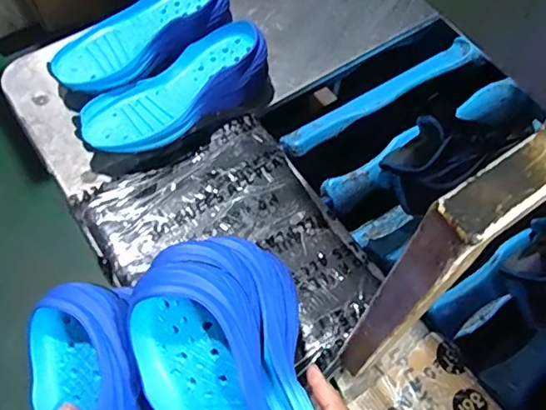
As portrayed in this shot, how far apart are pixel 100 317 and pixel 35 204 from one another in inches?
46.30

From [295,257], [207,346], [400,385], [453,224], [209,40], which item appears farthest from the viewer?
[209,40]

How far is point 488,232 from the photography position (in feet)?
0.73

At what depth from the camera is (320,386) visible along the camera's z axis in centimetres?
41.9

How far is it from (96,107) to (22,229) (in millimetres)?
910

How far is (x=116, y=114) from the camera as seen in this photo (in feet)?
1.98

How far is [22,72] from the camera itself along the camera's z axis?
660 mm

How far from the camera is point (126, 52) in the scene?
644 millimetres

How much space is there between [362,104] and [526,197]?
0.52m

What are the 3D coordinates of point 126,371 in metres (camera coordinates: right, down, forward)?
(-0.095, 0.107, 0.342)

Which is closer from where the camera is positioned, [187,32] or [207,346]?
[207,346]

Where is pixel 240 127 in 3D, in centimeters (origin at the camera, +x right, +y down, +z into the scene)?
(-3.8, -9.2, 63.6)

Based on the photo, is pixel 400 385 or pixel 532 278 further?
pixel 532 278

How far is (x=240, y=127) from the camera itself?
636mm

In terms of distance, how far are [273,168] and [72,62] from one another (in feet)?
0.90

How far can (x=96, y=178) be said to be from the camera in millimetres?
601

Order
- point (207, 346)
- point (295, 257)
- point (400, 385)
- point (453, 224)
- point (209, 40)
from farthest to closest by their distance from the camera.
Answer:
point (209, 40), point (295, 257), point (400, 385), point (207, 346), point (453, 224)

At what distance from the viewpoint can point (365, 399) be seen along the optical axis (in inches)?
19.74

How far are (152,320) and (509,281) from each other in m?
0.43

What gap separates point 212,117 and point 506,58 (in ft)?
1.42

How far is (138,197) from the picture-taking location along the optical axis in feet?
1.92

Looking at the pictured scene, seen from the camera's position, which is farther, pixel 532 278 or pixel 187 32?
pixel 187 32

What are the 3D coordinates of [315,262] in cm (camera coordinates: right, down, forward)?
(4.4, 6.1, 56.0)
